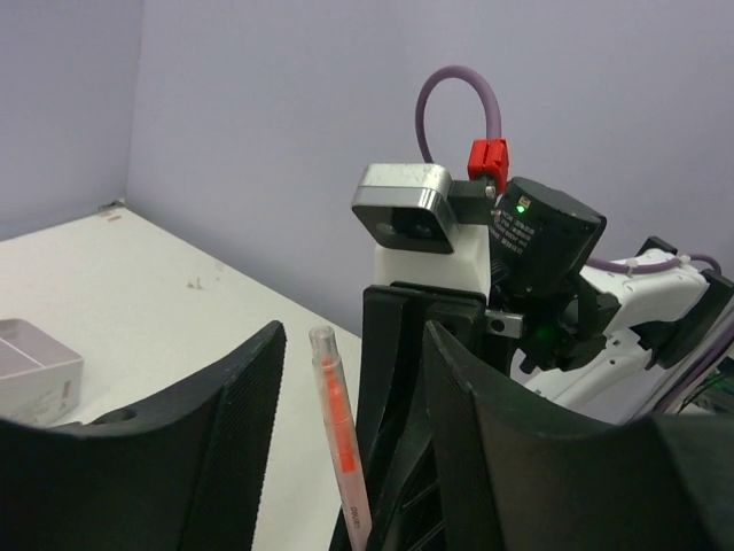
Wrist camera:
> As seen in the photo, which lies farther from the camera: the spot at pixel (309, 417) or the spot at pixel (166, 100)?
The spot at pixel (166, 100).
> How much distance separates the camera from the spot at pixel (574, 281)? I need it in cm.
28.6 cm.
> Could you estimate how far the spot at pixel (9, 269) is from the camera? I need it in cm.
63.9 cm.
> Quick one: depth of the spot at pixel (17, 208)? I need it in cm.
71.3 cm.
